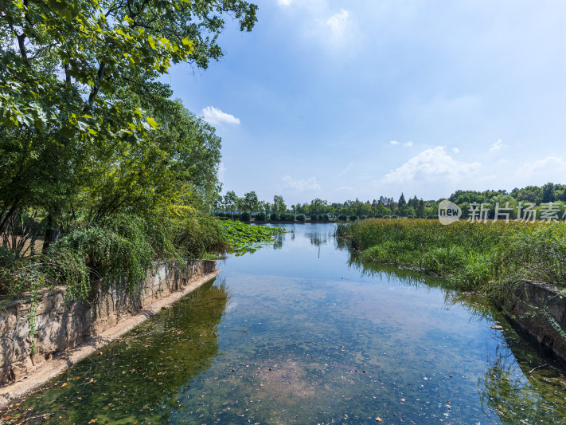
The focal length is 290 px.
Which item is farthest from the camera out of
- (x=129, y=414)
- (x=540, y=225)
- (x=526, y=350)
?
(x=540, y=225)

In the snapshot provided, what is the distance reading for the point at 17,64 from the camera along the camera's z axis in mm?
3178

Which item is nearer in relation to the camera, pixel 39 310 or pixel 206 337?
pixel 39 310

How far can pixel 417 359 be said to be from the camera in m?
4.01

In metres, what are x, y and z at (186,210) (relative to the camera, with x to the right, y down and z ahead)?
(-2.36, -0.04, 7.33)

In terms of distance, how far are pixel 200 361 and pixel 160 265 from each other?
3.07 m

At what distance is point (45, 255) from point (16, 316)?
0.80 metres

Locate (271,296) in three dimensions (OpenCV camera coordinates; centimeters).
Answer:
(-26, 204, 714)

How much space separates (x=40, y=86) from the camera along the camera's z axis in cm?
325

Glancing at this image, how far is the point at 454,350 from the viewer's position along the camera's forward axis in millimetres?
4293

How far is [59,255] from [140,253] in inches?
41.3

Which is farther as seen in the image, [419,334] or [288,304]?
[288,304]

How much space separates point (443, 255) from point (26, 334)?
10645 millimetres

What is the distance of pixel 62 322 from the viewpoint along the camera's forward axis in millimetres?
3699

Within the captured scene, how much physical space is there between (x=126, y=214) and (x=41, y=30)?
9.83 ft

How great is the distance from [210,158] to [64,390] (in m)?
19.7

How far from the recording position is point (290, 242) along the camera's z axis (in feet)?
69.6

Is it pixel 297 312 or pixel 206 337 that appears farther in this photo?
pixel 297 312

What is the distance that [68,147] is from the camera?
3.86 metres

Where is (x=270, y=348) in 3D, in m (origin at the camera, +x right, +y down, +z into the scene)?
(-0.18, 1.97, 4.25)

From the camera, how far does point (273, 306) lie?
633 cm

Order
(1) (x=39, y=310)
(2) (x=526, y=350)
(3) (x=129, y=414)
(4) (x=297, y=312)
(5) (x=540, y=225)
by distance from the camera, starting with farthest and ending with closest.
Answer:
1. (5) (x=540, y=225)
2. (4) (x=297, y=312)
3. (2) (x=526, y=350)
4. (1) (x=39, y=310)
5. (3) (x=129, y=414)

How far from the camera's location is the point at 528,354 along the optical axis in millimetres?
4139
